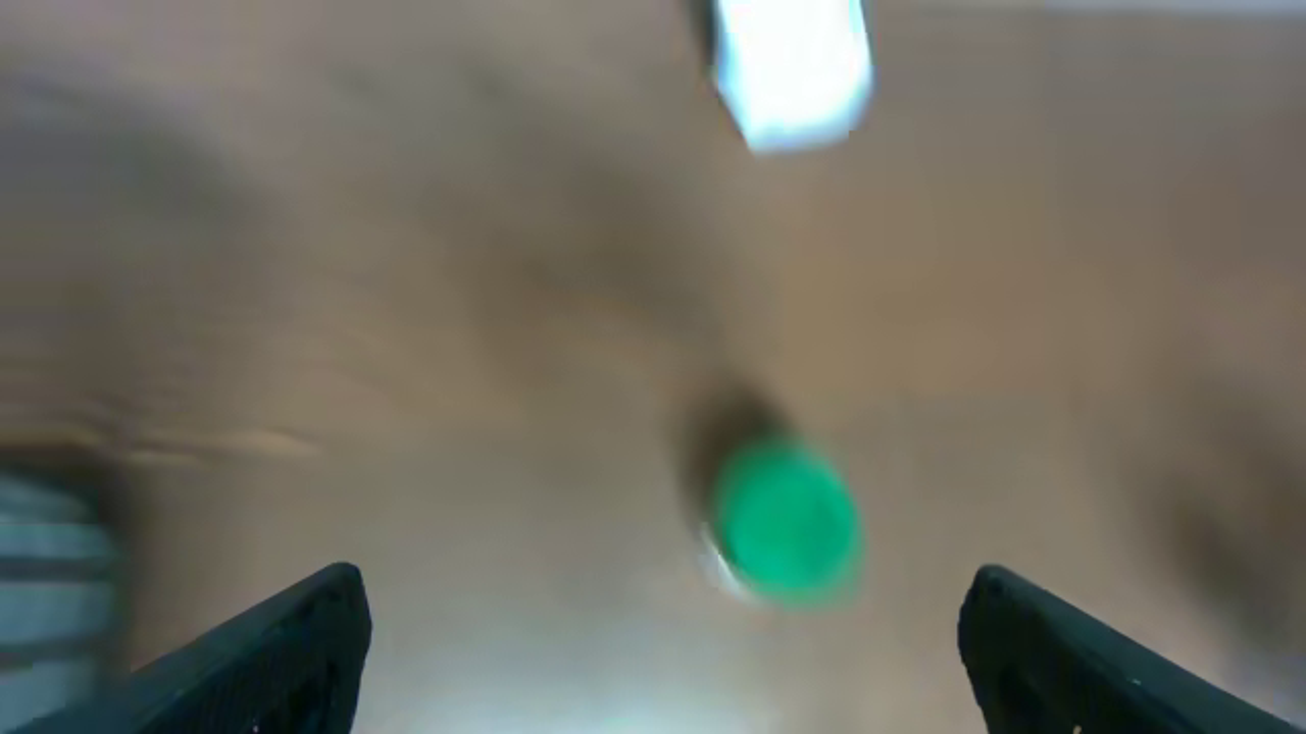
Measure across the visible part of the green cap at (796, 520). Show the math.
Physical size ≈ 7.2 cm
Endpoints: (715, 520), (858, 520)
Apparent size = 858 - 715 = 143 px
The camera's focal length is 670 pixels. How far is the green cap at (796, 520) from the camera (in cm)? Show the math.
Depth = focal length × physical size / apparent size = 670 × 7.2 / 143 = 33.7 cm
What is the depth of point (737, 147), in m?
0.492
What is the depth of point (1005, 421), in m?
0.457
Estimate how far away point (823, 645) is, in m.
0.392
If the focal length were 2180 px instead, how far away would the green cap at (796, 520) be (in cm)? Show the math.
Depth = focal length × physical size / apparent size = 2180 × 7.2 / 143 = 109.8 cm
